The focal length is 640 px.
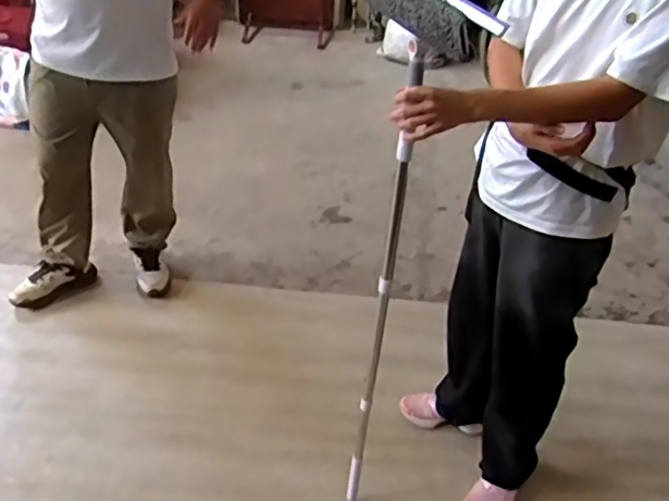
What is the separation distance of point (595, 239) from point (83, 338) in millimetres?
1753

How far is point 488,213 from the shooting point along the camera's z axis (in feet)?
4.483

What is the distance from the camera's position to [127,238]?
2.546 m

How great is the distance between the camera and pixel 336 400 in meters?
1.983

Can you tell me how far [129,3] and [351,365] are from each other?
1310 millimetres

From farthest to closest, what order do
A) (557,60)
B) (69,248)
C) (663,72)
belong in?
(69,248) → (557,60) → (663,72)

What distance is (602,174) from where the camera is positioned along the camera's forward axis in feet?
3.923

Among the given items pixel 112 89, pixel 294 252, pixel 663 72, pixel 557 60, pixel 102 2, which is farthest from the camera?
pixel 294 252

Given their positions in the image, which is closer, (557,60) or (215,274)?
(557,60)

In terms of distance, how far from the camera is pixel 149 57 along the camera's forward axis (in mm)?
2058

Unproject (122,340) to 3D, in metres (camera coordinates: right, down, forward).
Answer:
(-0.732, 0.313, 2.272)

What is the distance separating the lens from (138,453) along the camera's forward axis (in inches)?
74.17

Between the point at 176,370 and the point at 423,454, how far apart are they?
84.5cm

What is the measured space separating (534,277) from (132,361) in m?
1.428

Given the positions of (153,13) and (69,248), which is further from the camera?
(69,248)

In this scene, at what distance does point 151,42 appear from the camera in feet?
6.712

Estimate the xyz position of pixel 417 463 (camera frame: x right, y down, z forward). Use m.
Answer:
(0.246, 0.625, 1.893)

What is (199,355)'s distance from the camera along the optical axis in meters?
2.204

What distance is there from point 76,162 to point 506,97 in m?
1.600

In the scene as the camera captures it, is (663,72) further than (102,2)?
No

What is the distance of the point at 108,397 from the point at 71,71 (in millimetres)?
1014

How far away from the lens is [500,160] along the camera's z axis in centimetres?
129.3

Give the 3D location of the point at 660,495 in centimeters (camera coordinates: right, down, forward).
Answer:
(96.8, 72.4, 188.3)
